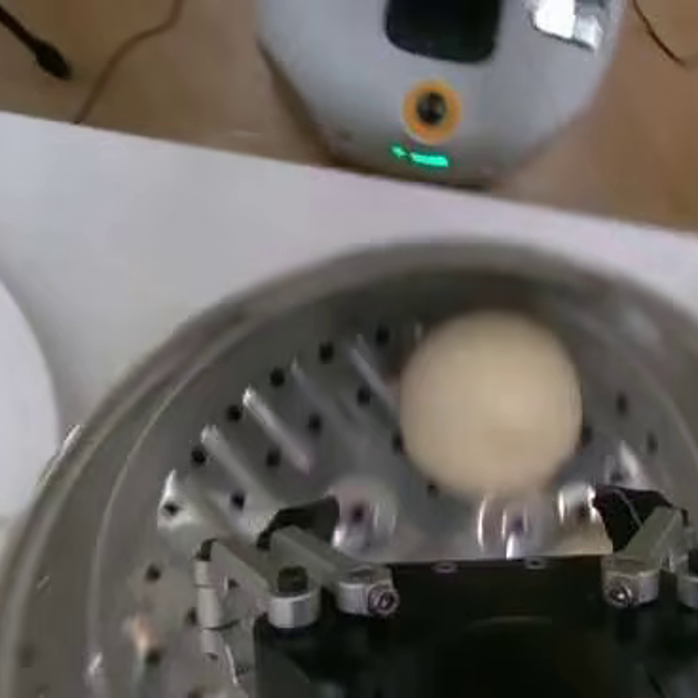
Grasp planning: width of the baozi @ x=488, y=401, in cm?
7.4

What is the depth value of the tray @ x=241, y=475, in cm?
26.3

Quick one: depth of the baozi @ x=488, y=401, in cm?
23.4

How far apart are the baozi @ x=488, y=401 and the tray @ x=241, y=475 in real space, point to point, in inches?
4.3

